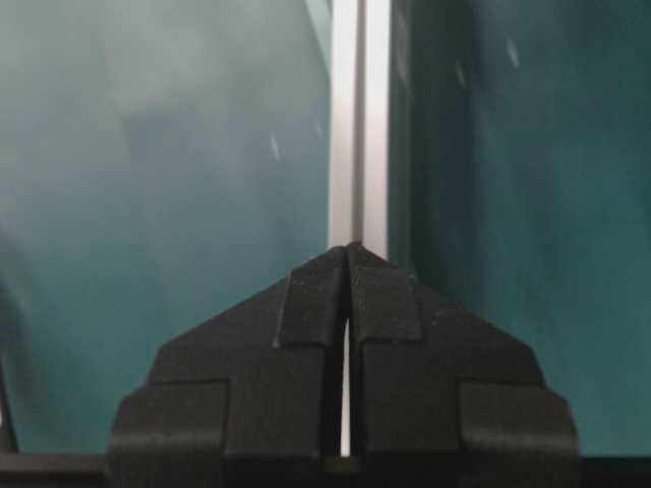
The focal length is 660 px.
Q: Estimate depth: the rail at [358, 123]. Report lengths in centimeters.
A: 32.2 cm.
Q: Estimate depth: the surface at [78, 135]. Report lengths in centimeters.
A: 44.0 cm.
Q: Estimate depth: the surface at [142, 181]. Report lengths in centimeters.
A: 42.0 cm.
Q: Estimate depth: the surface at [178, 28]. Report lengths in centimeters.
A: 42.6 cm.
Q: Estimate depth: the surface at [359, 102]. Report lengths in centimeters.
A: 32.4 cm.
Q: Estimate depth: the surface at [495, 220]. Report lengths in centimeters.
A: 34.8 cm.
